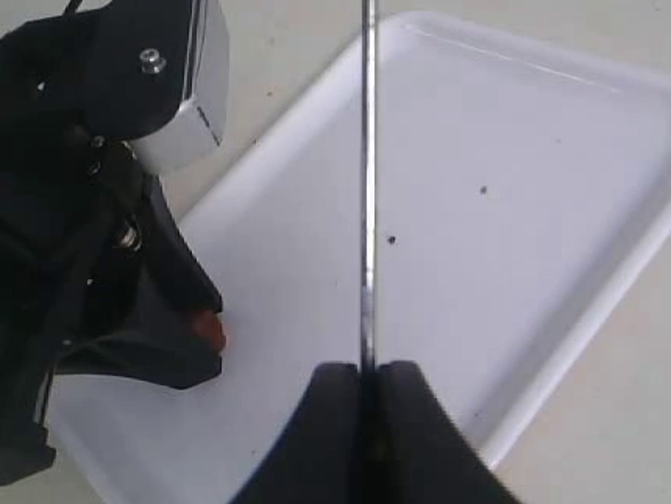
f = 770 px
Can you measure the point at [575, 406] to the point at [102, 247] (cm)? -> About 16 centimeters
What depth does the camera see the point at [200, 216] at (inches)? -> About 14 inches
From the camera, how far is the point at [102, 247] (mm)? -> About 224 millimeters
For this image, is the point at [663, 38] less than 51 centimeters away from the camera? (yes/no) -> Yes
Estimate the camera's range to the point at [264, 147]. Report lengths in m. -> About 0.38 meters
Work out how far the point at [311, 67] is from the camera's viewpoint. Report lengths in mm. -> About 411 millimeters
